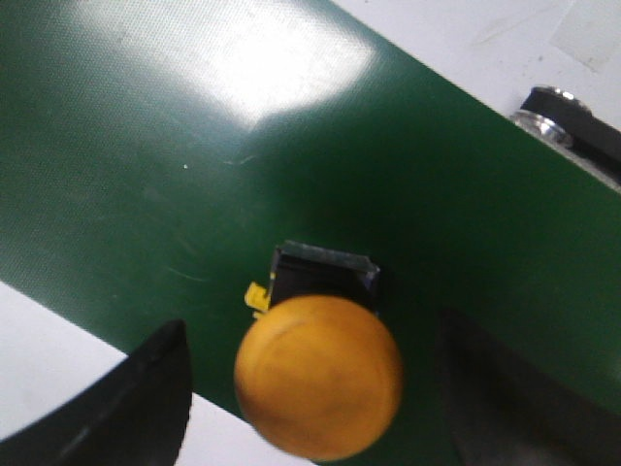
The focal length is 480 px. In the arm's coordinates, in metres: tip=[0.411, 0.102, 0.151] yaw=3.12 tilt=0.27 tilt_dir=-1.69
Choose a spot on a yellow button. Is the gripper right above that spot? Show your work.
Yellow button: pixel (320, 373)
Where the gripper would land: (319, 353)
Gap right in the picture ≈ 0.000 m
Gap up in the picture ≈ -0.002 m
Picture right, in the arm's axes = (cos(yaw), sin(yaw)) = (cos(3.12), sin(3.12)) = (-1.000, 0.022)
Picture up, in the arm's axes = (-sin(yaw), cos(yaw)) = (-0.022, -1.000)
Move = gap right × picture right + gap up × picture up = 0.000 × (-1.000, 0.022) + (-0.002) × (-0.022, -1.000) = (0.000, 0.002) m
New position = tip + move = (0.411, 0.102) + (0.000, 0.002) = (0.411, 0.104) m
Distance to move = √(0.000² + 0.002²) = 0.002 m
Lined up (within 0.02 m)? 0.002 < 0.02, so yes
